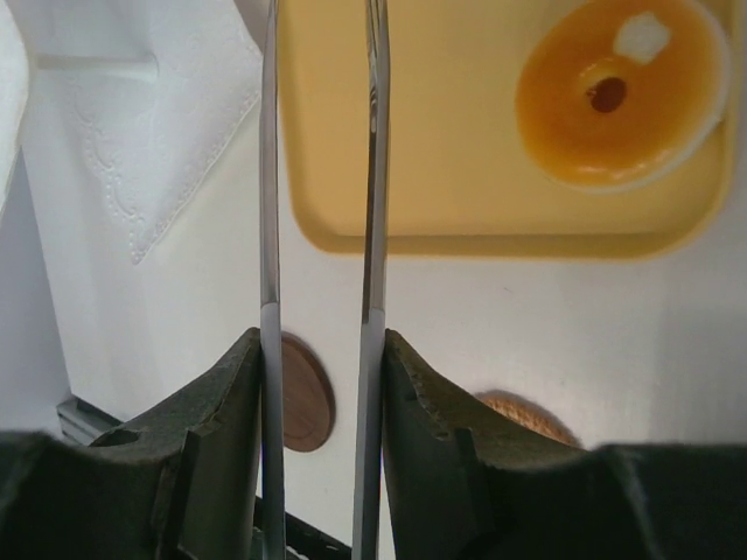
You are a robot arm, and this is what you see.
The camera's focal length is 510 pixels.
(1) Would the centre of the photo get closer to the round orange toy tart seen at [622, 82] if the round orange toy tart were nudged slightly rightward?
A. yes
B. no
Solution: B
(2) Would the round orange toy tart be cut away before the middle if you cropped the photo bit by bit from its right side?
A. no
B. yes
Solution: B
